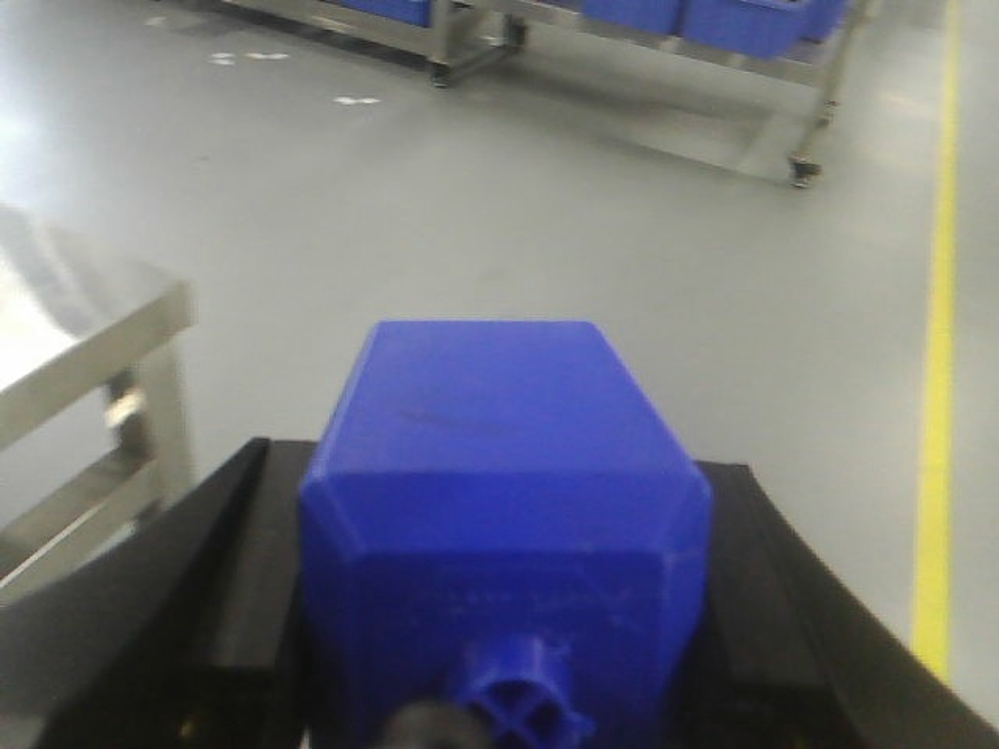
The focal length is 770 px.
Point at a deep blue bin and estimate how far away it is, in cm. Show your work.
Position in the image: (508, 511)
Opposite edges: (301, 533), (707, 537)
Apparent size = √((707 − 301)² + (537 − 533)²) = 406 px
True size ≈ 4.3 cm
Distance from the camera = focal length × true size ÷ apparent size = 770 × 4.3 ÷ 406 = 8.2 cm
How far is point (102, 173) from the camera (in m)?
2.202
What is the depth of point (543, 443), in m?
0.090
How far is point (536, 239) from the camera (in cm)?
215.0
